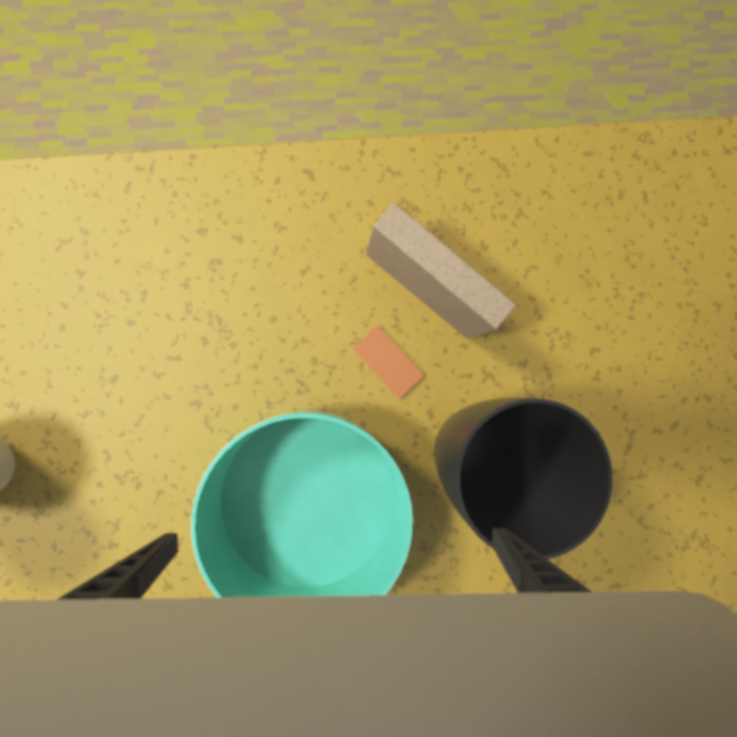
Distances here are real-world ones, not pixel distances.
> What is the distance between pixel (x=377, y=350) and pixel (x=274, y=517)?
roughly 170 mm
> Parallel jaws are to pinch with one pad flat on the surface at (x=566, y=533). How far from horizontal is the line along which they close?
roughly 1°
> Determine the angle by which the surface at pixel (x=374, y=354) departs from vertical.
roughly 90°
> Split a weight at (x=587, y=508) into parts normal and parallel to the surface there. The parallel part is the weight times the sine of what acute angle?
roughly 89°
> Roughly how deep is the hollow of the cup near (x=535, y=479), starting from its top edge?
roughly 138 mm
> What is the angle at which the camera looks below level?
roughly 86°
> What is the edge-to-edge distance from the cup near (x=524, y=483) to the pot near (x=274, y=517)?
roughly 25 mm
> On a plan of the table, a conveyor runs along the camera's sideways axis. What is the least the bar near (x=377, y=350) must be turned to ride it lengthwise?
roughly 47°
